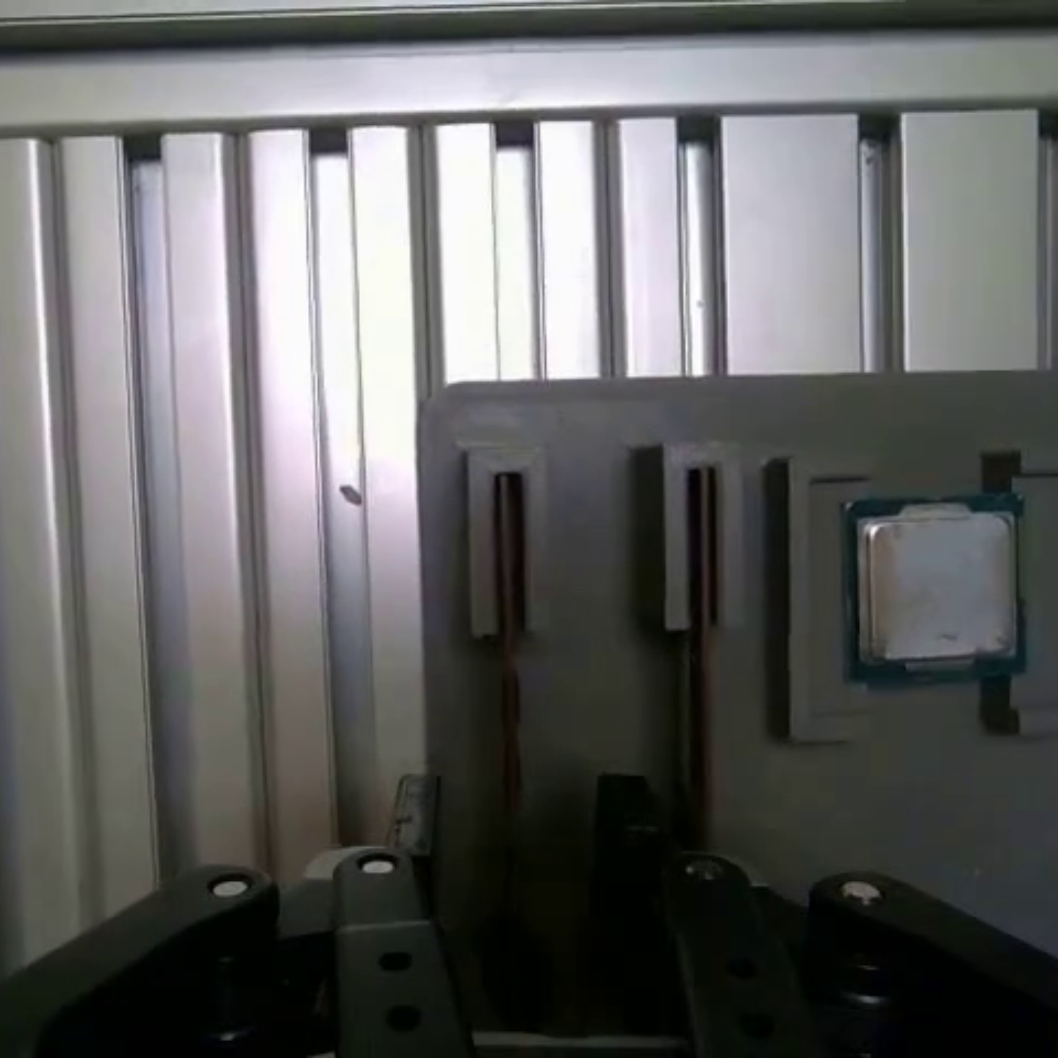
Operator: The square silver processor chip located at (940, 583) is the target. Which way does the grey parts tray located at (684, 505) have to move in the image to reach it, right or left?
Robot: right
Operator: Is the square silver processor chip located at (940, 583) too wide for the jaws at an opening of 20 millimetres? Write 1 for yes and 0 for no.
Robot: 1
